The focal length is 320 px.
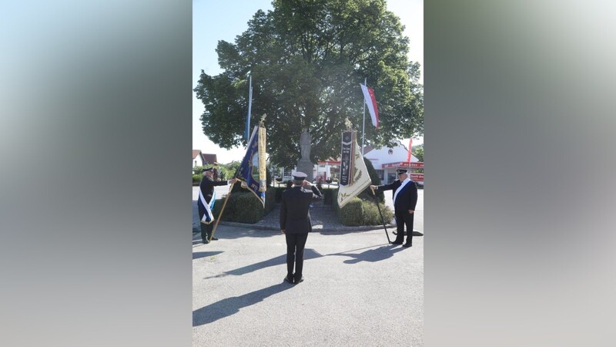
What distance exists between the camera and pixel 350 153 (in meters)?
8.12

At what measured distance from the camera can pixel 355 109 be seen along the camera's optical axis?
15727 mm

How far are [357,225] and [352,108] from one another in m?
7.50

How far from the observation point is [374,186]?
7.89 m

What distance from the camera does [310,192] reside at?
224 inches

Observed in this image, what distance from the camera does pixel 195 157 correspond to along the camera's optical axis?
5444 cm

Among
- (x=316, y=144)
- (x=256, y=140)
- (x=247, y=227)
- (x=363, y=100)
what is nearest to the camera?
(x=256, y=140)

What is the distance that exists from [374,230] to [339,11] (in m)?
11.2

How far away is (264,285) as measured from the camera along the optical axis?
16.5 ft

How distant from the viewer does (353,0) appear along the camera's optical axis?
15844mm

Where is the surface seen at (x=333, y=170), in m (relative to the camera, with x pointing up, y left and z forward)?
(0.54, -3.93, 50.72)

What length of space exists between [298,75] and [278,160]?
652 cm

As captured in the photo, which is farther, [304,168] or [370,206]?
[304,168]

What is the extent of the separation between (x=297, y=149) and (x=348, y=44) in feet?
20.3

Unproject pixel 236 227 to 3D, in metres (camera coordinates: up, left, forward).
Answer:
(-1.69, 2.24, 10.03)

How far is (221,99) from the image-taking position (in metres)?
16.2

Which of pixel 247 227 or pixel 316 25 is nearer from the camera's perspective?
pixel 247 227

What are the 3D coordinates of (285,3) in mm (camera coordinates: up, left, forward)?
(8139, 1089, 15477)

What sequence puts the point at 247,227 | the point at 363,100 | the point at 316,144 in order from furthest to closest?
the point at 316,144 → the point at 363,100 → the point at 247,227

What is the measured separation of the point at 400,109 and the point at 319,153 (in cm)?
501

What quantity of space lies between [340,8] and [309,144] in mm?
6753

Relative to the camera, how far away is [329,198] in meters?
15.8
